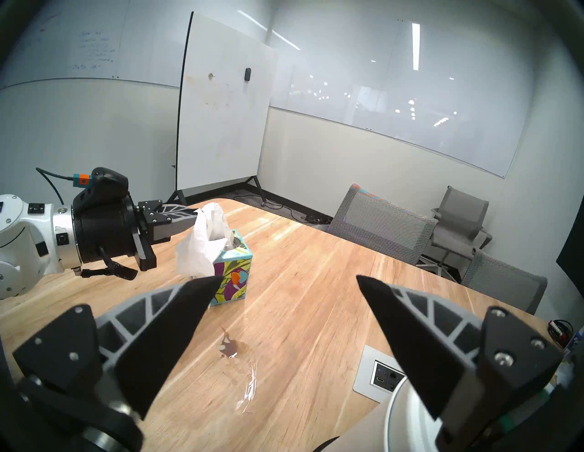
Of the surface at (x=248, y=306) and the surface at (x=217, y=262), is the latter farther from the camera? no
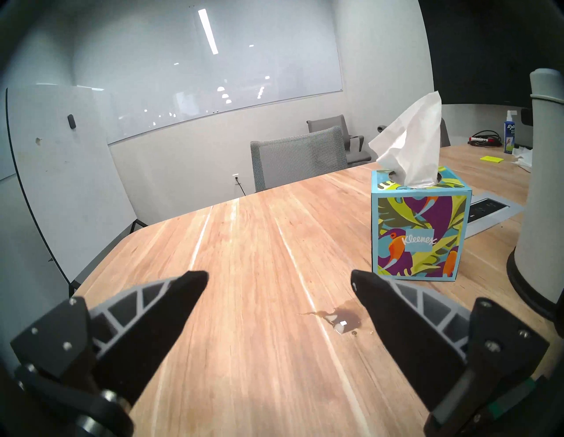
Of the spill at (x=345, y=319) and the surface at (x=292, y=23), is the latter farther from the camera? yes
